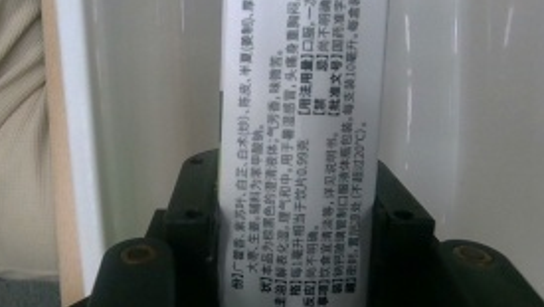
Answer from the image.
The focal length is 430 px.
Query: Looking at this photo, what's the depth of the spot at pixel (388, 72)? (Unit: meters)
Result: About 0.247 meters
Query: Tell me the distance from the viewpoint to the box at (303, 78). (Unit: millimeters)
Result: About 77 millimeters
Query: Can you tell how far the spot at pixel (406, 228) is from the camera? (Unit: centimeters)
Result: About 7.9 centimeters
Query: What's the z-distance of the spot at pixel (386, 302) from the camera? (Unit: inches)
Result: About 3.2 inches
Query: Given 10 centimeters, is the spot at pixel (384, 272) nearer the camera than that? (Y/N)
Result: Y
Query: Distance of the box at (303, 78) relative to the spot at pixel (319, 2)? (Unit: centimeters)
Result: About 1.3 centimeters
